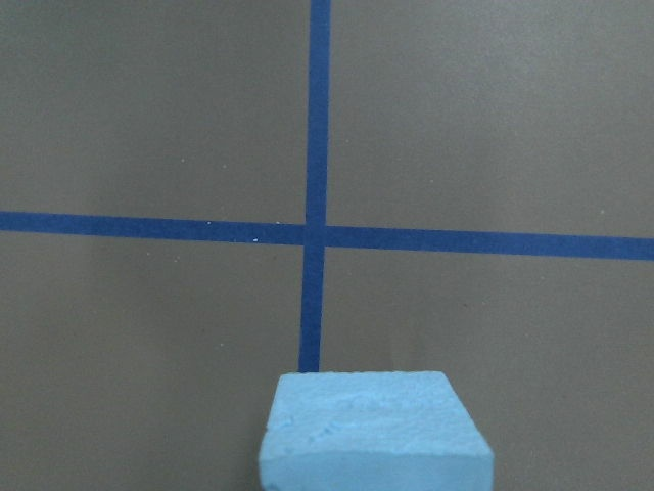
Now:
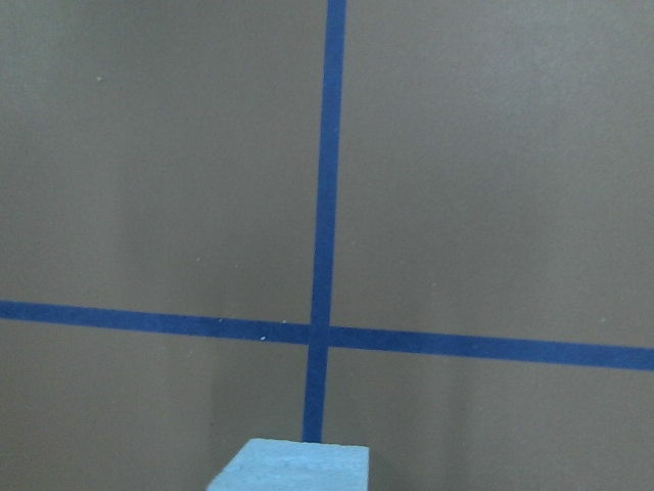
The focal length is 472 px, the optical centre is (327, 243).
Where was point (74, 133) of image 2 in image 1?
out of view
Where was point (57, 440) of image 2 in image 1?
[119, 329]
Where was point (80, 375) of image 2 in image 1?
[141, 253]
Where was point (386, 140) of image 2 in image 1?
out of view
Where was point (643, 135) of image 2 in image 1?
out of view
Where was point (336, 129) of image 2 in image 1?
out of view
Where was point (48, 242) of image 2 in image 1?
[90, 103]
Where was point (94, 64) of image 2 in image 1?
out of view
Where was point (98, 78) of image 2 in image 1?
out of view
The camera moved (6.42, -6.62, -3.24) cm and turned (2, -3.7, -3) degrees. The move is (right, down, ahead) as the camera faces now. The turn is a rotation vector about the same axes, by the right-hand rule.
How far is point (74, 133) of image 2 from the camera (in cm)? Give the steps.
Same point in image 1: out of view, so can't triangulate
Estimated depth ≈ 27.8 cm
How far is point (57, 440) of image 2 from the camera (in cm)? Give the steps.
Same point in image 1: (119, 329)
Lens distortion: small
Without the rotation = (119, 329) rotated by (-2, 3.7, 3) degrees = (149, 334)
Shift in y = 334 - 440 = -106 px
Pixels from centre = 334 - 243 = 91 px
Depth = (focal length * move down - pixels from centre * move ahead) / shift = (472 * (-6.62) - 91 * (-3.24)) / (-106) = (-3124.64 - (-294.84)) / (-106) = -2829.8 / (-106) = 26.7 cm
